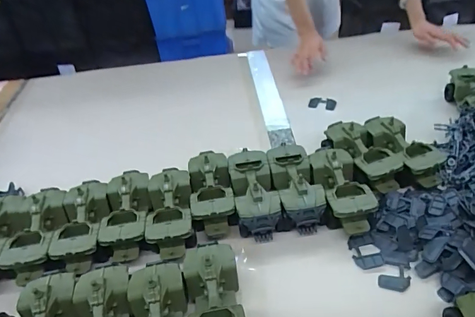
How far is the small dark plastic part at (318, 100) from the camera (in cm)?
95.0
